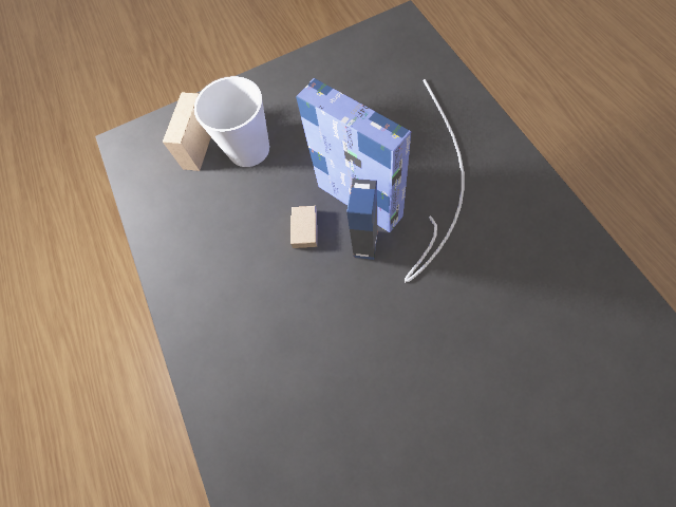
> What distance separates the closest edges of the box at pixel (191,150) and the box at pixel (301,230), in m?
0.163 m
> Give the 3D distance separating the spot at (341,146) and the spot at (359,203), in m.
0.069 m
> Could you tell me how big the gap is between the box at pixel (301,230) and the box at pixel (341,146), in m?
0.031 m
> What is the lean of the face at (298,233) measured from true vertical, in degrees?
90 degrees
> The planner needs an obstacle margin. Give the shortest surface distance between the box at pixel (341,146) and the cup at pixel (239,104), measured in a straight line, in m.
0.083 m
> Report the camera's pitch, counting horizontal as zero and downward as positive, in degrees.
67 degrees
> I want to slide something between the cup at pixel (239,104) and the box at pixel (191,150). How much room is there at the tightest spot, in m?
0.025 m
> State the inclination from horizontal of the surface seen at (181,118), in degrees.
0 degrees
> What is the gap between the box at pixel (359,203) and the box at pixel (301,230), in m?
0.050 m
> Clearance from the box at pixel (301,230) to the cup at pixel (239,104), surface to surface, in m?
0.098 m
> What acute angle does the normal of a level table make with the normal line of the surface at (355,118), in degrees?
0 degrees
